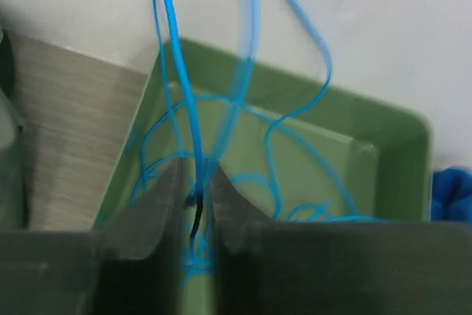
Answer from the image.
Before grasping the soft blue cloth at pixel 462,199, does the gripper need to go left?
No.

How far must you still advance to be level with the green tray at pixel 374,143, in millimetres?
Around 91mm.

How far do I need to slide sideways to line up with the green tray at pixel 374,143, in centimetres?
Right by 13cm.

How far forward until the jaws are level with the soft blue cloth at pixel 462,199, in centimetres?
Around 4cm.

